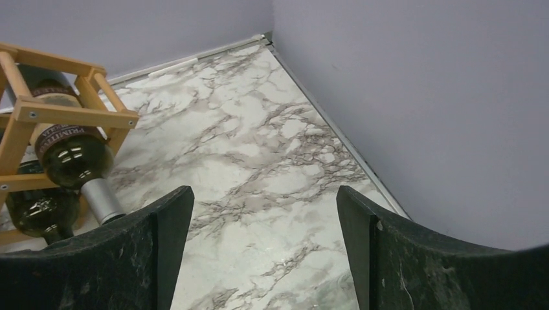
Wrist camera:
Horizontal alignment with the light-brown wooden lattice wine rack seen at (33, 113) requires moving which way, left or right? Left, judging by the image.
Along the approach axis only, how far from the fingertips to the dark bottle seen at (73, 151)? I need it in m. 0.132 meters in the pointing direction.
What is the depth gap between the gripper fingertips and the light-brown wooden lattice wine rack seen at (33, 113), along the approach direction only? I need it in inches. Around 5.3 inches to go.
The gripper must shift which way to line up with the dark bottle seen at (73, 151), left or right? Confirmed: left.
